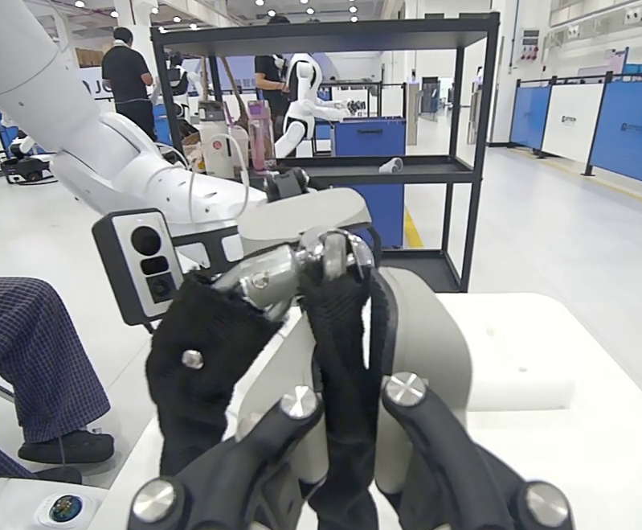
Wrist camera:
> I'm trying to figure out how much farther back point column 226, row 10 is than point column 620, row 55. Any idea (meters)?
It's 2.11 m farther away.
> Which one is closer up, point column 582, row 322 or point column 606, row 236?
It's point column 582, row 322.
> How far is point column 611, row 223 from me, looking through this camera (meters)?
It's 2.74 m away.
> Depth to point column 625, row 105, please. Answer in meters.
Looks like 3.45 m.
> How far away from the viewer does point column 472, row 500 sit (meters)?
Somewhere near 0.06 m.
